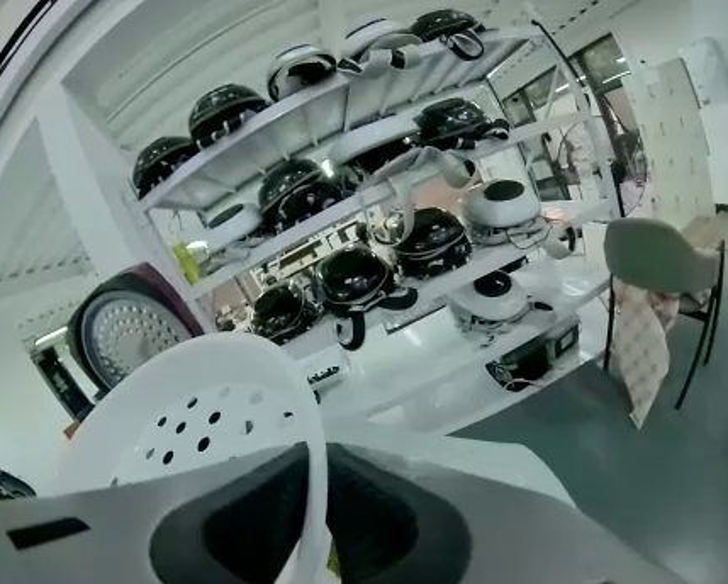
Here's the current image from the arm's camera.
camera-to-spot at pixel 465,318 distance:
132.7 cm
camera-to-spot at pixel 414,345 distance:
146.0 cm
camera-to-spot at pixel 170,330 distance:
31.5 cm
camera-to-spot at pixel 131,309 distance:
29.0 cm
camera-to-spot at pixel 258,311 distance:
116.2 cm
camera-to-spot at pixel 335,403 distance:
124.6 cm
